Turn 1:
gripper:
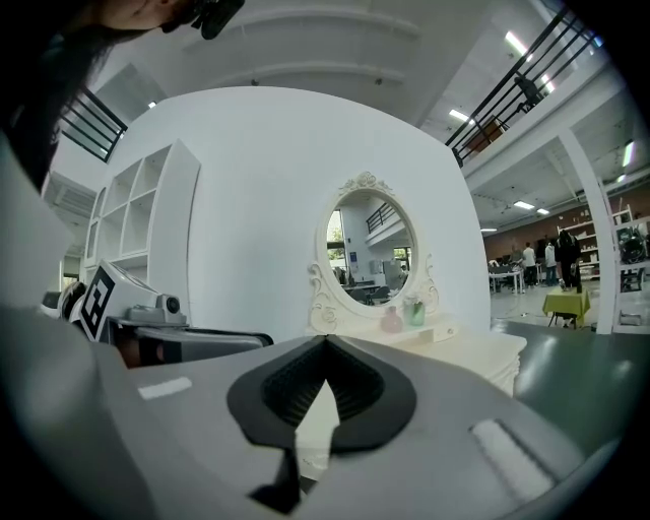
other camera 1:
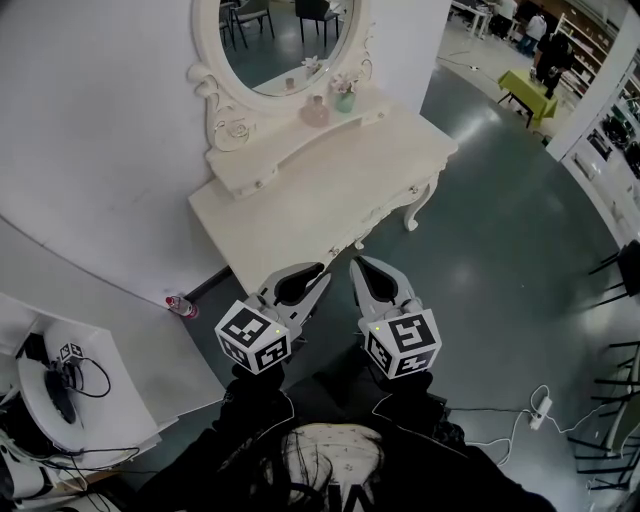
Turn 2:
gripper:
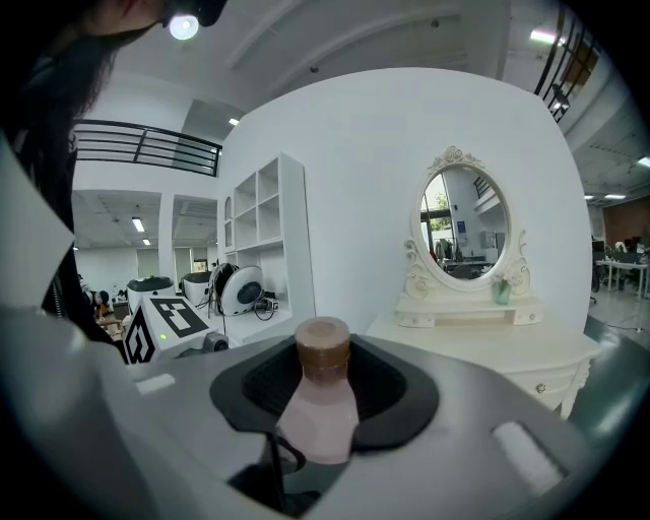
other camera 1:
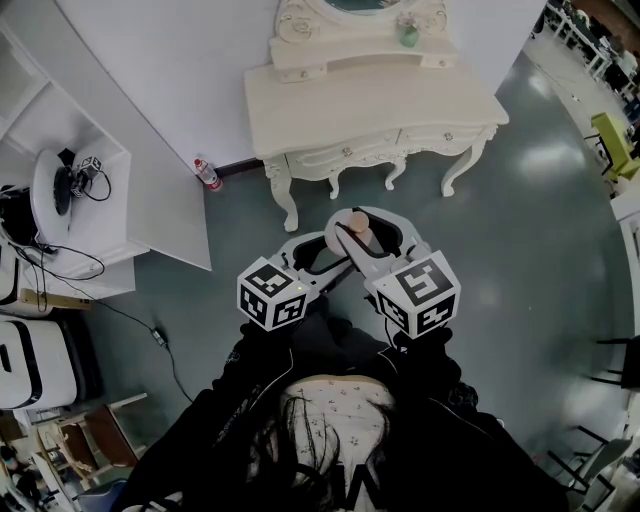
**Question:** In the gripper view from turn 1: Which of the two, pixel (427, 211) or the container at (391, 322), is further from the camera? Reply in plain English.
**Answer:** Looking at pixel (427, 211) and the container at (391, 322), the one further back is pixel (427, 211).

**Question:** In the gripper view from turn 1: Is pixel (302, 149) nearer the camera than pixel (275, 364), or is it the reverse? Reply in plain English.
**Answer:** Of pixel (275, 364) and pixel (302, 149), the one nearer the lens is pixel (275, 364).

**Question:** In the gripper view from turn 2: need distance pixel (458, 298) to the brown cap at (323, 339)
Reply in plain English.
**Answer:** The actual distance between pixel (458, 298) and the brown cap at (323, 339) is close to 82.4 cm.

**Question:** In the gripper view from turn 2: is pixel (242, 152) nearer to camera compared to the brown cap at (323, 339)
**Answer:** No

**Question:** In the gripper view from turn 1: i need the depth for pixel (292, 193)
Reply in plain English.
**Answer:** The depth of pixel (292, 193) is 72.1 cm.

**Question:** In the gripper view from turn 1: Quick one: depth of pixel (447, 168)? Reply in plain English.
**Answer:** The camera depth at pixel (447, 168) is 80.6 cm.

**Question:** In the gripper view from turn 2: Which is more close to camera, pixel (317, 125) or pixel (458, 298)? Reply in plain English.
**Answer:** Measured from the camera, the closer of pixel (317, 125) and pixel (458, 298) is pixel (458, 298).

